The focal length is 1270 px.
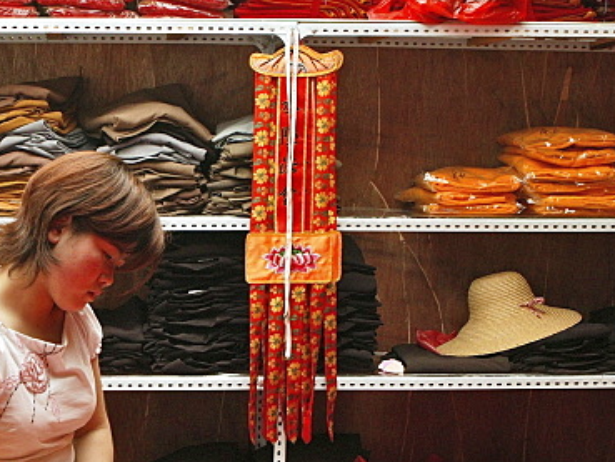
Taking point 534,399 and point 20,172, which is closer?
point 20,172

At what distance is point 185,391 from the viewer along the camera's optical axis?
4122 millimetres

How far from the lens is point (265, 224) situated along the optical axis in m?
3.60

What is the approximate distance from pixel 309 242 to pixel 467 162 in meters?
0.95

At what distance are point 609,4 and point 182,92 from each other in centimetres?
132

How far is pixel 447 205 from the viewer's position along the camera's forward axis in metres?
3.84

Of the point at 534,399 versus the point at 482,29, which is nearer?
the point at 482,29

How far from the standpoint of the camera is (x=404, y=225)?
12.1 ft

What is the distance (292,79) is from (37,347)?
159 centimetres

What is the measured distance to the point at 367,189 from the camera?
4302mm

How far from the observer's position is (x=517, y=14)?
3.70 m

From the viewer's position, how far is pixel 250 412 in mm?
3616

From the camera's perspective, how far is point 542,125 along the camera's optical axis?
14.2ft

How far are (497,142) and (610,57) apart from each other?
0.47 m

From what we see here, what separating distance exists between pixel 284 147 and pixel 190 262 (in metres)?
0.43

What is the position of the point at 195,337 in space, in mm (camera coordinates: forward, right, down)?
(3661, -320, 307)

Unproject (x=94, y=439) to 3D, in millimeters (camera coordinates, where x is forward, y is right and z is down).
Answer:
(2385, -404, 397)

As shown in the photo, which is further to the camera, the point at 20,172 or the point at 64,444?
the point at 20,172

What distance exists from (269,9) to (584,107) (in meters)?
1.19

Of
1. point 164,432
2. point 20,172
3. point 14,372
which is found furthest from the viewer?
point 164,432

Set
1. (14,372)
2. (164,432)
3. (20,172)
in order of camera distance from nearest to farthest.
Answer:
(14,372), (20,172), (164,432)

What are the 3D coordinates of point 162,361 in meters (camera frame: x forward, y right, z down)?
(3.67, -0.42, 0.38)

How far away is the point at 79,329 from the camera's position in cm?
230
